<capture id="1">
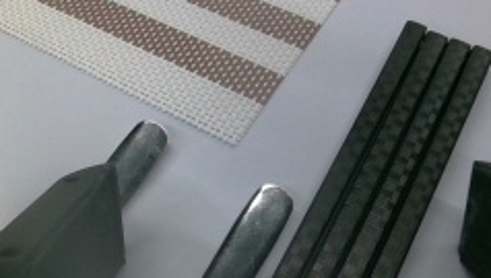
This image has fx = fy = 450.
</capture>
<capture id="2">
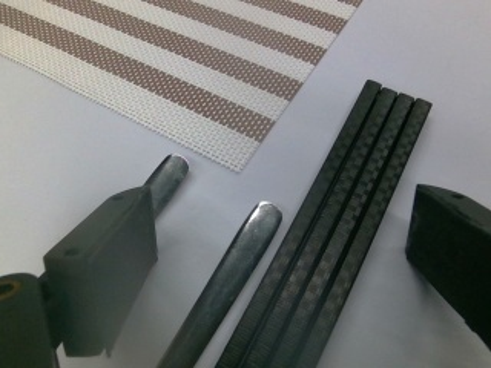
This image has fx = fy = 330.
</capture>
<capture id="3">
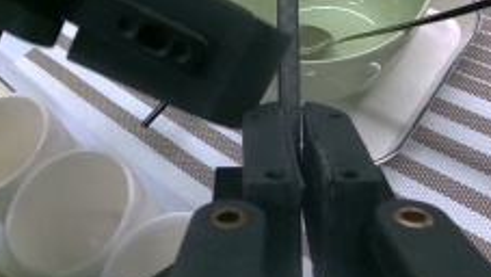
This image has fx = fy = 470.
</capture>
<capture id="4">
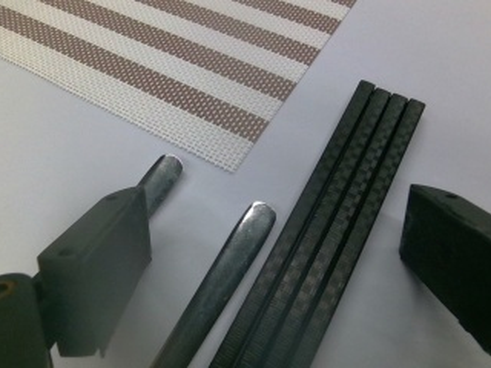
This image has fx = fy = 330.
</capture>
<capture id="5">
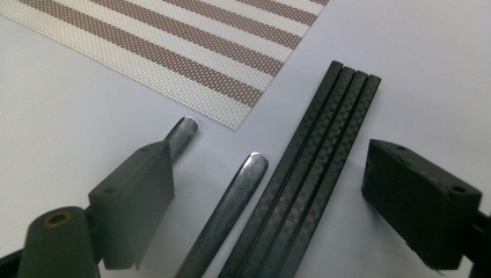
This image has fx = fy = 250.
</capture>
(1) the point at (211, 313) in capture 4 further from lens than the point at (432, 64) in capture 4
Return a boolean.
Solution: False
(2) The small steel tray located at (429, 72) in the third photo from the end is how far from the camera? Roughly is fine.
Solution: Approx. 286 mm.
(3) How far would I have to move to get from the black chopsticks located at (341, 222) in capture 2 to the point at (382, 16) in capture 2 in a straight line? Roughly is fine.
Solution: Approx. 110 mm.
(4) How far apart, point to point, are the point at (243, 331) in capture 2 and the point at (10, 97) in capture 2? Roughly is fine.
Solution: Approx. 131 mm.
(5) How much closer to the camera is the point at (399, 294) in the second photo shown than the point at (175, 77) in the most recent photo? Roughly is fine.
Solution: 37 mm.
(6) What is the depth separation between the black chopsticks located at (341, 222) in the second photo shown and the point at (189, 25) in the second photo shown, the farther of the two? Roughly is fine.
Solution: Approx. 53 mm.
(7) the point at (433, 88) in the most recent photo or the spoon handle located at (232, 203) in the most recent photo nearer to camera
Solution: The spoon handle located at (232, 203) in the most recent photo.
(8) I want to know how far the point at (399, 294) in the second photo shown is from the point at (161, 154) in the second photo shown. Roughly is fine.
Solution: Approx. 90 mm.
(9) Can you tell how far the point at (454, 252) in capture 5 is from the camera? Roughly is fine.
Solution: Approx. 60 mm.
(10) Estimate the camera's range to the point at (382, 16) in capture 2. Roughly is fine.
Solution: Approx. 153 mm.
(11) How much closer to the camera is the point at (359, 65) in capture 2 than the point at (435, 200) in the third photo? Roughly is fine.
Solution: 110 mm.
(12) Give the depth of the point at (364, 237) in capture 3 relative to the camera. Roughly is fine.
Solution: Approx. 77 mm.
